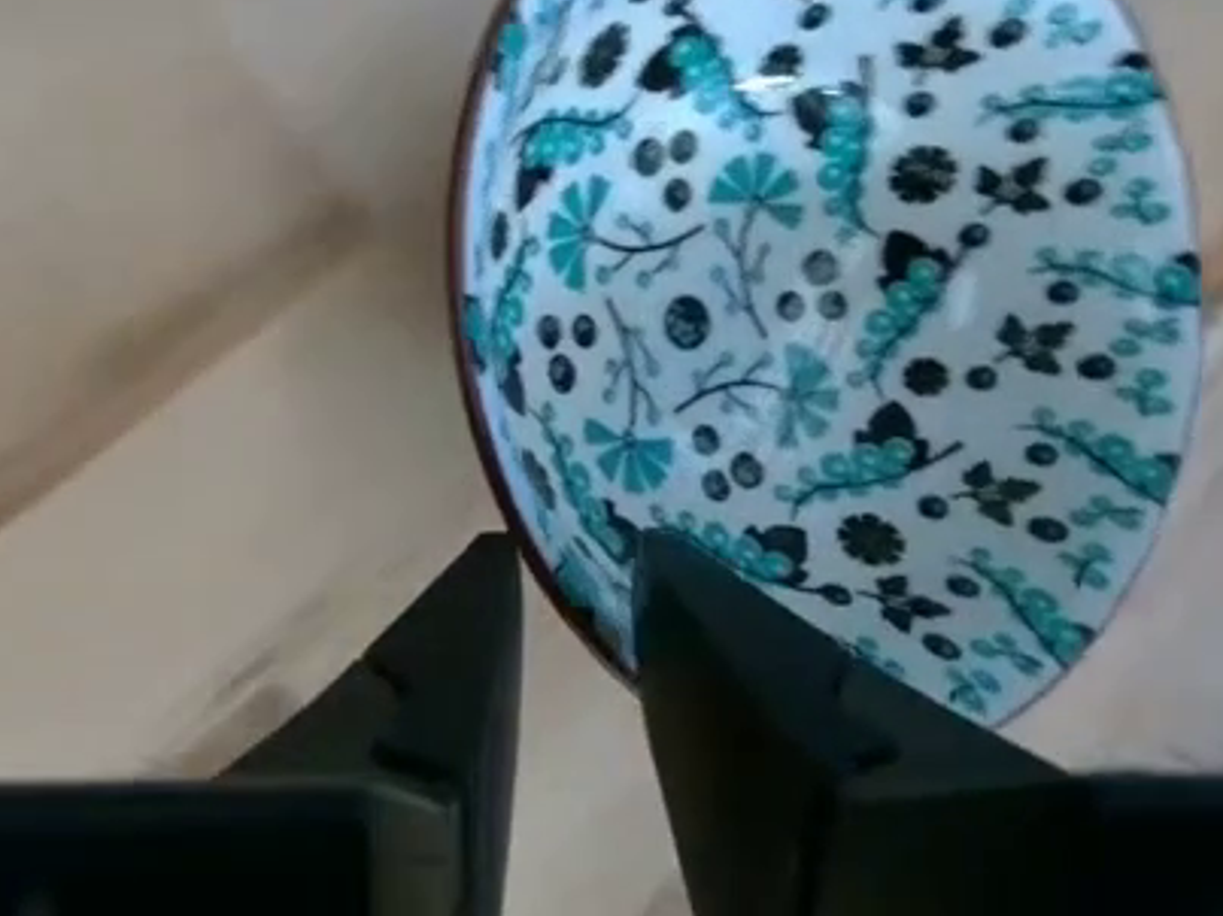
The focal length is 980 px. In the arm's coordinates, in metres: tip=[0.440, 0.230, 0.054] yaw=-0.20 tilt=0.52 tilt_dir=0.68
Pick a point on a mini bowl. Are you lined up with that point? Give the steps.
Mini bowl: pixel (836, 283)
Where the gripper would land: (442, 525)
Error right in the picture ≈ 0.049 m
Error up in the picture ≈ 0.037 m
Picture right, in the arm's axes = (cos(yaw), sin(yaw)) = (cos(-0.20), sin(-0.20)) = (0.980, -0.199)
Picture up, in the arm's axes = (-sin(yaw), cos(yaw)) = (0.199, 0.980)
Move = error right × picture right + error up × picture up = 0.049 × (0.980, -0.199) + 0.037 × (0.199, 0.980) = (0.055, 0.027) m
Target = tip + move = (0.440, 0.230) + (0.055, 0.027) = (0.495, 0.257) m
Length of the move = √(0.055² + 0.027²) = 0.061 m
Lined up (within 0.02 m)? 0.061 ≥ 0.02, so no
